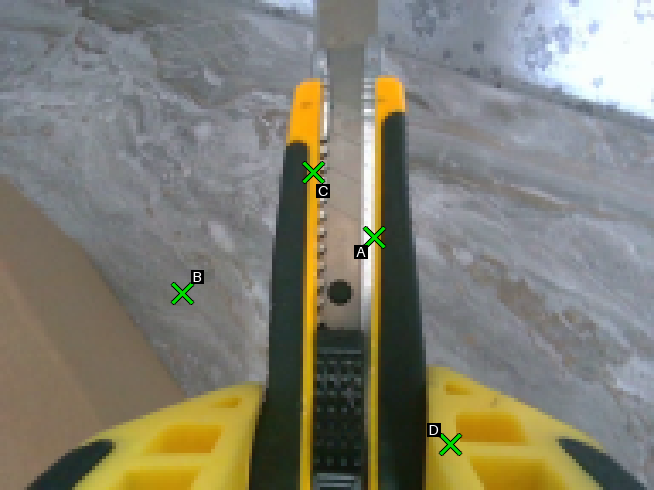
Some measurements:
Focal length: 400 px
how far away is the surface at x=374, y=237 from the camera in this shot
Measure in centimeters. 8.6 cm
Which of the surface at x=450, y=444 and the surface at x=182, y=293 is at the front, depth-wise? The surface at x=450, y=444
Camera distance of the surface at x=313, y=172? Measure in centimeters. 9.2 cm
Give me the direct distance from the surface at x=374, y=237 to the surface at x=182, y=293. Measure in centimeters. 23.7 cm
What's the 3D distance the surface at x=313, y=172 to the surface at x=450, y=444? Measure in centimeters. 6.1 cm
